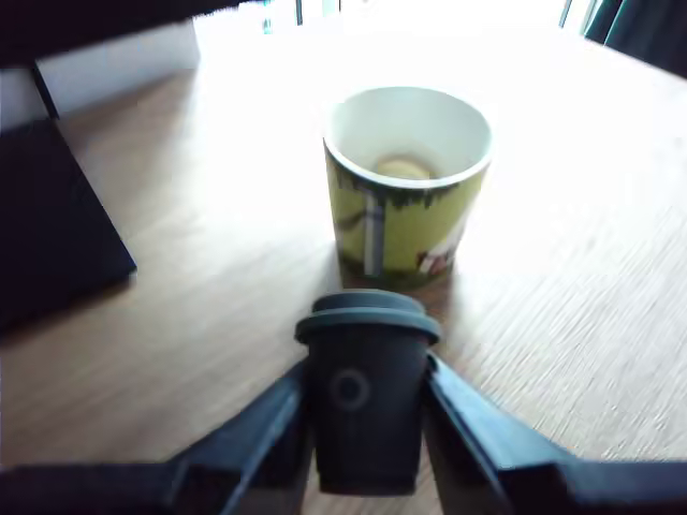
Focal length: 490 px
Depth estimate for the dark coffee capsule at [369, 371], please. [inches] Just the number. 4.3
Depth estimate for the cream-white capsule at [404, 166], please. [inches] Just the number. 11.3
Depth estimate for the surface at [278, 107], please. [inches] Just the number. 15.2
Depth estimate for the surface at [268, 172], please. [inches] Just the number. 13.2
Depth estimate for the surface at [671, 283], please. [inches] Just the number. 10.7
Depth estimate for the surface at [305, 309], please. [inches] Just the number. 10.3
